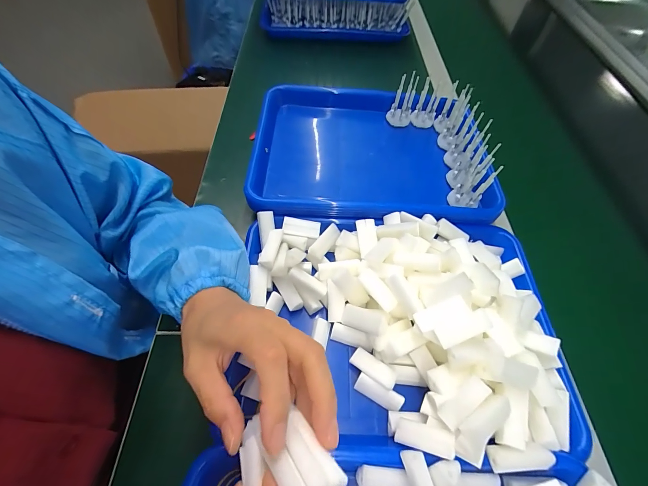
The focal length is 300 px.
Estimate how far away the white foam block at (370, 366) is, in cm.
29.1
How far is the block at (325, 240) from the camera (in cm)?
35.6
